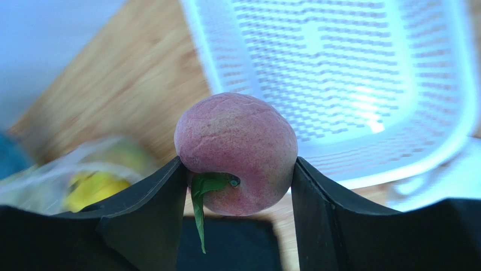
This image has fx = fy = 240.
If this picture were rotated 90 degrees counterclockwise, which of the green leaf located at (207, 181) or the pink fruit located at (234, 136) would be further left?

The pink fruit.

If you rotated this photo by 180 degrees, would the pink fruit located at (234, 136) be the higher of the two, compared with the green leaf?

No.

